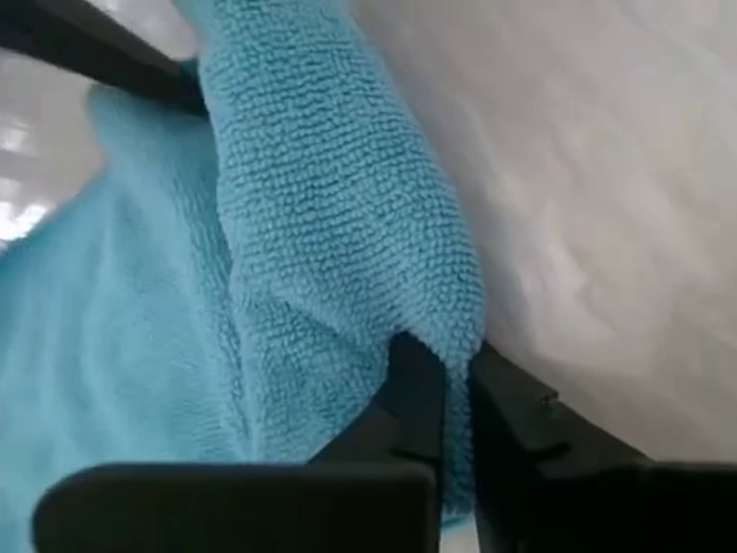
<question>Depth estimate for the spot at <123, 441>, please. Give it in centimeters. No need to be exact. Format: JSON</question>
<answer>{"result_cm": 15}</answer>
<question>Tell me the distance from the viewpoint to the spot at <257, 129>. Give it in centimeters. No need to be exact. Format: JSON</question>
<answer>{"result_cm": 11}</answer>
<question>What is the distance between the camera and the spot at <430, 432>? Give it in centimeters. No need to be exact. Format: JSON</question>
<answer>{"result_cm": 6}</answer>
<question>camera to the spot at <177, 415> distance pls
Give it in centimeters. No need to be exact. Format: JSON</question>
<answer>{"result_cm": 14}</answer>
<question>How far does the camera sit from the spot at <281, 341>? Give it in centimeters. No need to be exact. Format: JSON</question>
<answer>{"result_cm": 11}</answer>
<question>What distance separates the spot at <237, 392> from the camera? Give it in centimeters. No need to be exact. Format: JSON</question>
<answer>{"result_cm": 12}</answer>
